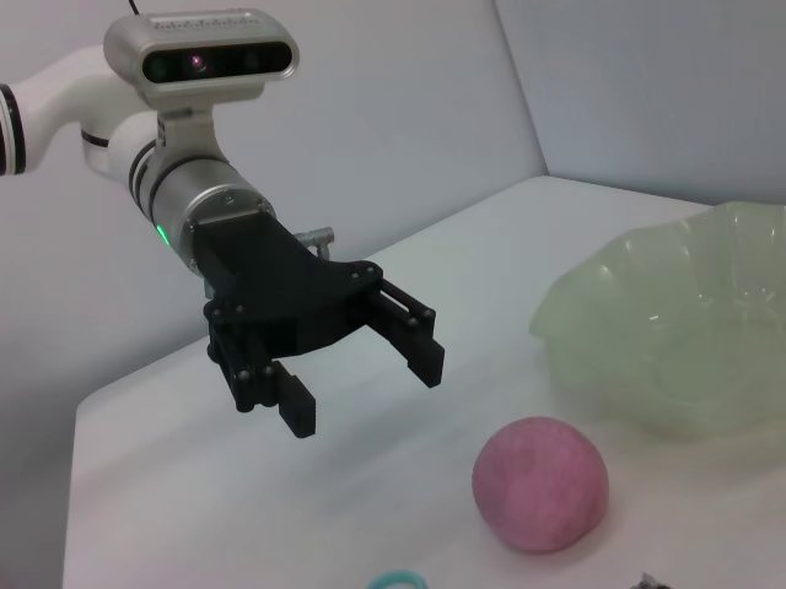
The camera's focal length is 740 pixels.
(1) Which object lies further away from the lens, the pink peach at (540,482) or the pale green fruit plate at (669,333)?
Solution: The pale green fruit plate
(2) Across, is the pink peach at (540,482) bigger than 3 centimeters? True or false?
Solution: True
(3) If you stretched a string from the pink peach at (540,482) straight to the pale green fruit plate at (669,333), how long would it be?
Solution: 19.1 centimeters
